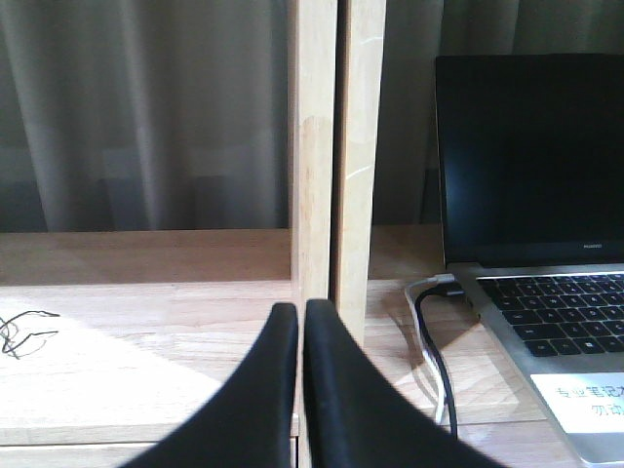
The camera sees the point at (142, 415) at a depth of 32.4 cm.
In camera coordinates, the point at (359, 114) has a depth of 25.2 cm.
The actual distance between the point at (157, 232) and the point at (359, 114) is close to 41.2 cm.
